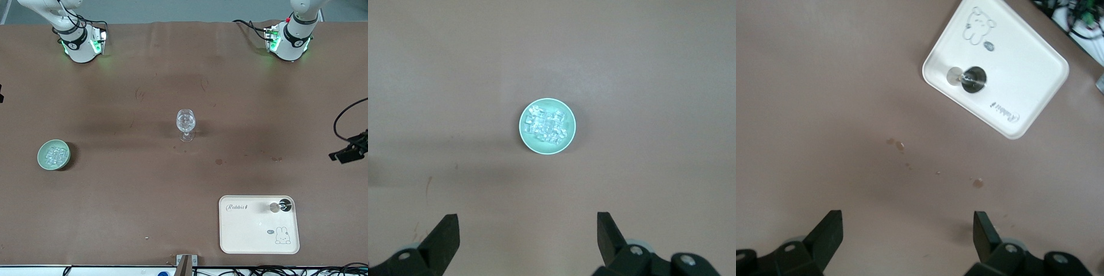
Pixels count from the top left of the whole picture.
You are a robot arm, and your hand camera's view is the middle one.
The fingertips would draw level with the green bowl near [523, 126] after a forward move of 42.0 centimetres.
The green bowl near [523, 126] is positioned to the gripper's left.
